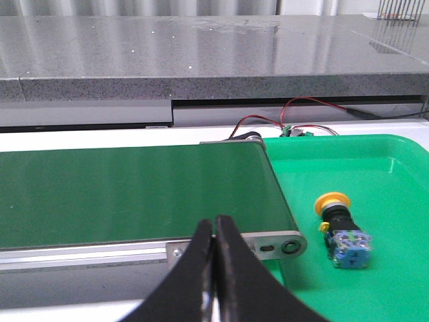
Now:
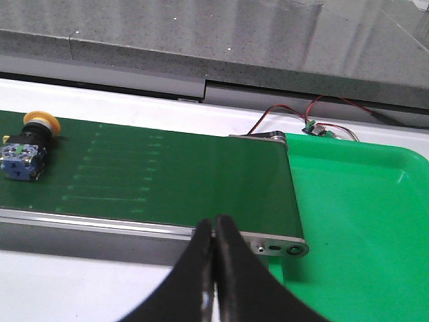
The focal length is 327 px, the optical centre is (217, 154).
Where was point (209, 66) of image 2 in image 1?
[172, 85]
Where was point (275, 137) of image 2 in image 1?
[250, 137]
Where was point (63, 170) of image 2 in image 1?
[7, 204]
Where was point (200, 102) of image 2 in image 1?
[169, 126]
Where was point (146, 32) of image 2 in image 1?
[103, 64]
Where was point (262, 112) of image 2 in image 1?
[235, 125]
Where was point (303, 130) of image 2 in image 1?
[280, 136]
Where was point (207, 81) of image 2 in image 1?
[173, 102]
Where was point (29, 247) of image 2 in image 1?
out of view
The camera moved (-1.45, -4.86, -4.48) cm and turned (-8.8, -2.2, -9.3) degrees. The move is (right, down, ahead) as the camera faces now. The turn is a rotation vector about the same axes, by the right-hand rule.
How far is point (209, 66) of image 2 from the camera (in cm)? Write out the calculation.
Match in image 1: (172, 85)
Lens distortion: small
Without the rotation = (172, 85) rotated by (8.8, 2.2, 9.3) degrees = (199, 25)
Shift in y = 25 - 66 = -41 px
Pixels from centre = 25 - 154 = -129 px
Depth = (focal length · move down - pixels from centre · move ahead) / shift = (327 · (-4.86) - (-129) · (-4.48)) / (-41) = (-1589.22 - 577.92) / (-41) = -2167.14 / (-41) = 52.9 cm
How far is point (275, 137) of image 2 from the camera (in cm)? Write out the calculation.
Match in image 1: (250, 137)
Lens distortion: small
Without the rotation = (250, 137) rotated by (8.8, 2.2, 9.3) degrees = (270, 93)
Shift in y = 93 - 137 = -44 px
Pixels from centre = 93 - 154 = -61 px
Depth = (focal length · move down - pixels from centre · move ahead) / shift = (327 · (-4.86) - (-61) · (-4.48)) / (-44) = (-1589.22 - 273.28) / (-44) = -1862.5 / (-44) = 42.3 cm
